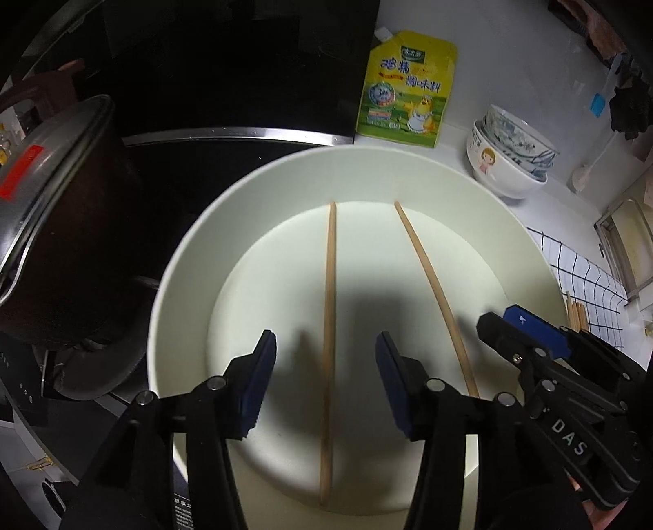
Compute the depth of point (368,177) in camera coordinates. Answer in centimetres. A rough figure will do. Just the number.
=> 20
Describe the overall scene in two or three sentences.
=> A large round white container holding thin wooden sticks sits on a kitchen counter and stove area, with black gripper jaws reaching in over it. A dark pot with a metal lid is on the left. Behind the container are a yellow seasoning pouch and some stacked patterned bowls, with a wire rack off to the right.
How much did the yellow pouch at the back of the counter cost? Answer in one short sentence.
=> The photo doesn't show what the pouch cost, so I can't tell.
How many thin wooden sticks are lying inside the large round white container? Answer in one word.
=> Two
